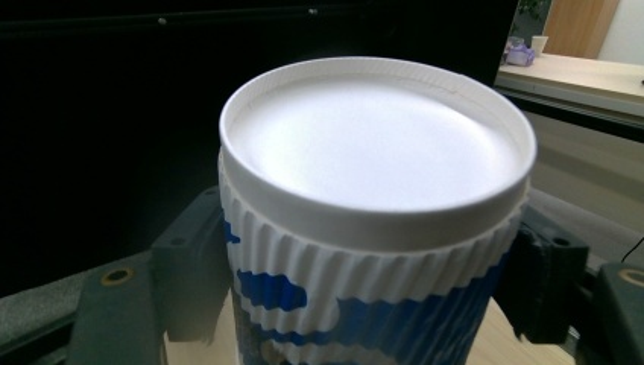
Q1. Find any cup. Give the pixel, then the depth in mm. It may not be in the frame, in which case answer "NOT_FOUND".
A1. x=372, y=152, 68 millimeters

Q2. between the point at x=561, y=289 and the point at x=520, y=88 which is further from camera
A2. The point at x=520, y=88.

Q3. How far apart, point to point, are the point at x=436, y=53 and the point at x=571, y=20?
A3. About 2988 millimeters.

